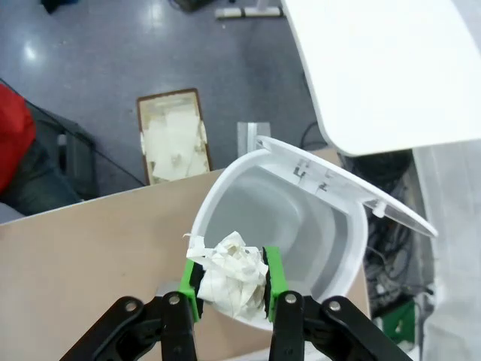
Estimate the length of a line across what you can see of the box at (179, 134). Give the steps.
True size ≈ 25.5 cm
Endpoints: (141, 141), (205, 130)
Size in pixels = √((205 − 141)² + (141 − 130)²) = 65 px
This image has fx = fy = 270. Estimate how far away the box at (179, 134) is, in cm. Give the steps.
Distance = focal length × true size ÷ size in pixels = 270 × 25.5 ÷ 65 = 105.9 cm
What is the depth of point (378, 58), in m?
0.39
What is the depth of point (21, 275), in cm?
27.3
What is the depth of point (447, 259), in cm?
110.0
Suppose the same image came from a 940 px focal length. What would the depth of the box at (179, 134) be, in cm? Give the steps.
Distance = focal length × true size ÷ size in pixels = 940 × 25.5 ÷ 65 = 368.8 cm
